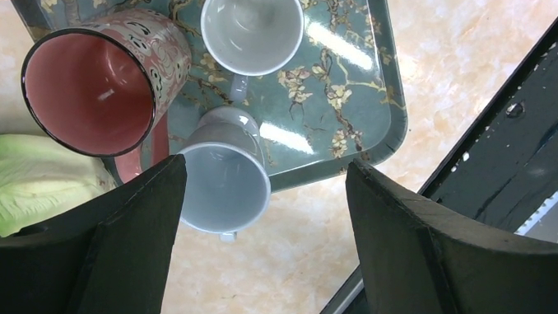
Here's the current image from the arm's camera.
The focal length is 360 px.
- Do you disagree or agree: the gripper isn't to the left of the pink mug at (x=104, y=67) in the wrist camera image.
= agree
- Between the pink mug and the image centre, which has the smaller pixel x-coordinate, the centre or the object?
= the object
